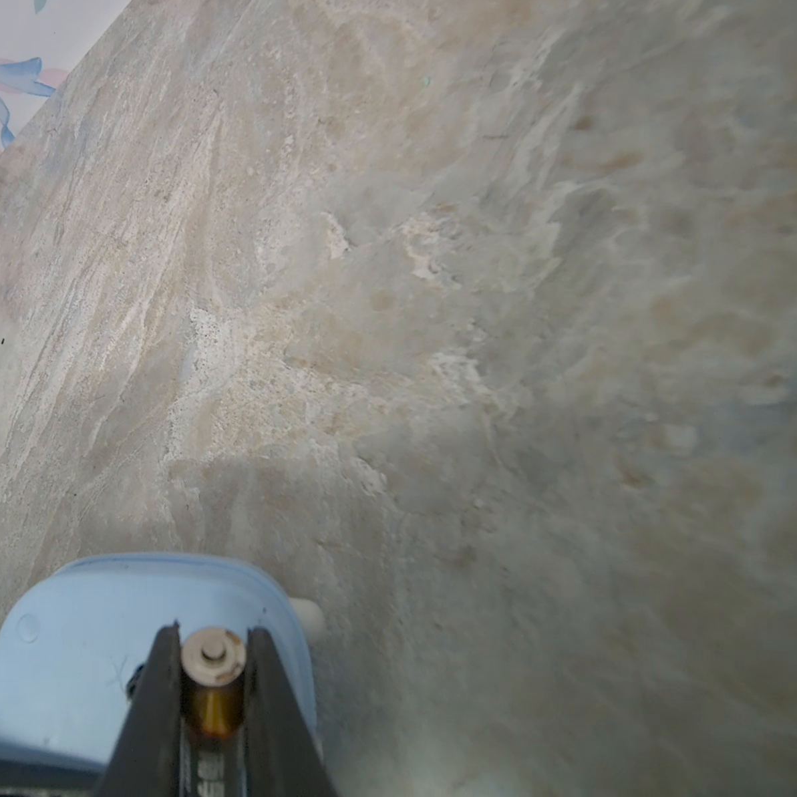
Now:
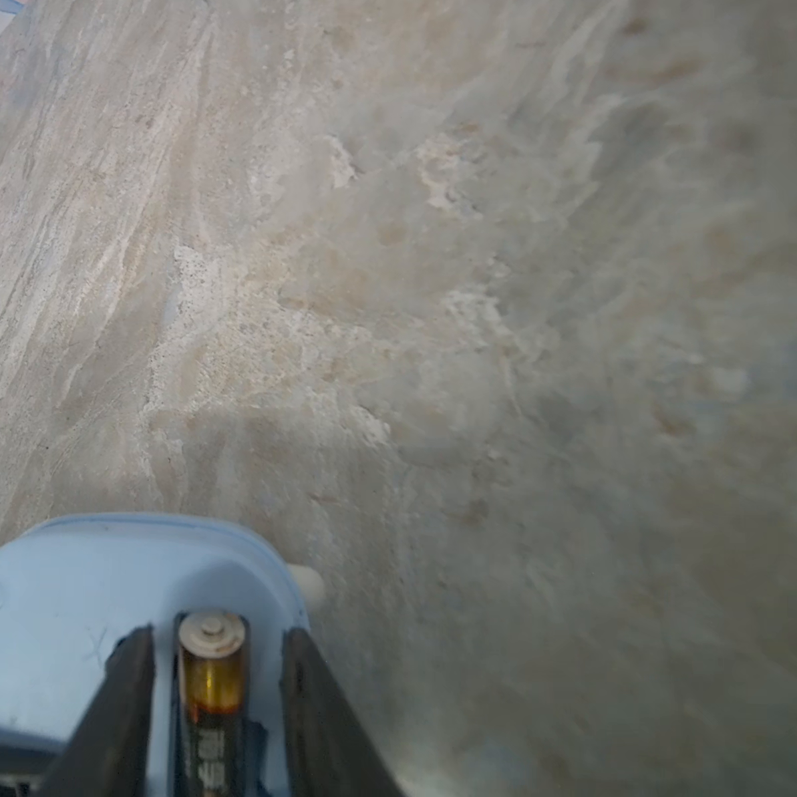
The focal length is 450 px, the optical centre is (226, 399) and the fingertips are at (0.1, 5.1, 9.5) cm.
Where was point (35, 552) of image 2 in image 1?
[65, 589]
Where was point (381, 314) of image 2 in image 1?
[375, 374]
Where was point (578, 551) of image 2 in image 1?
[558, 593]
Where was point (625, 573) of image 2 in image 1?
[600, 614]
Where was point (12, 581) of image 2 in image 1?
[45, 615]
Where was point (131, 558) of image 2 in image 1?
[149, 593]
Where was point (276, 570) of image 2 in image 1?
[278, 603]
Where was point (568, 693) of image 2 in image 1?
[554, 729]
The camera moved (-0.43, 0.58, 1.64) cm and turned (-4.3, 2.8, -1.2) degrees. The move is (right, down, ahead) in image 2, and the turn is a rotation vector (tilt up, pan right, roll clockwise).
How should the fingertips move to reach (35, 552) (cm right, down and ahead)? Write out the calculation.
Match in image 1: (65, 589)
Lens distortion: small
With the camera's turn undone = (65, 589) rotated by (4.3, -2.8, 1.2) degrees = (41, 550)
Shift in x = 41 − 35 = 6 px, too small to triangulate
Estimated depth ≈ 10.4 cm
Right of the camera ≈ -4.4 cm
Down from the camera ≈ 3.3 cm
From the fingertips = (right, down, depth) − fingertips = (-4.4, 3.3, 10.4) − (0.1, 5.1, 9.5) = (-4.5, -1.8, 0.9) cm
Would closing now pinch that exact spot? no
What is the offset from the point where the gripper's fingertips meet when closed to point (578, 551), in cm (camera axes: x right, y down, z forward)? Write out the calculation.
Match in image 1: (558, 593)
Lens distortion: small
With the camera's turn undone = (558, 593) rotated by (4.3, -2.8, 1.2) degrees = (513, 555)
Shift in x = 513 − 578 = -65 px
Pixels from centre = 513 − 226 = 287 px
Depth = (focal length × move right − pixels from centre × move ahead) / shift = (450 × (-0.43) − 287 × 1.64) / (-65) = (-193.5 − 470.68) / (-65) = -664.18 / (-65) = 10.2 cm
Right of the camera ≈ 8.1 cm
Down from the camera ≈ 3.2 cm
From the fingertips = (right, down, depth) − fingertips = (8.1, 3.2, 10.2) − (0.1, 5.1, 9.5) = (8.0, -1.9, 0.7) cm
Would closing now pinch that exact spot? no
